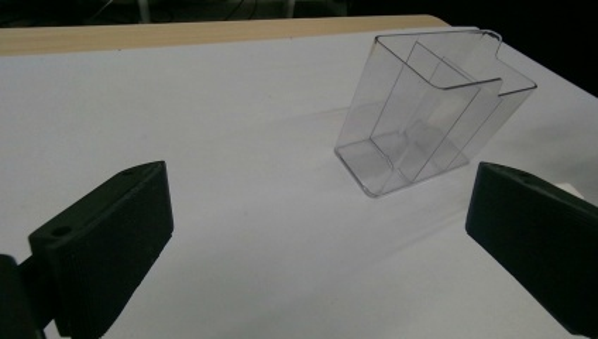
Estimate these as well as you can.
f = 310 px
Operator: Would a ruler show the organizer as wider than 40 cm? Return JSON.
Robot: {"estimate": false}
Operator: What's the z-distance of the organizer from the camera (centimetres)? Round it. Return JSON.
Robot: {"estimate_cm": 17}
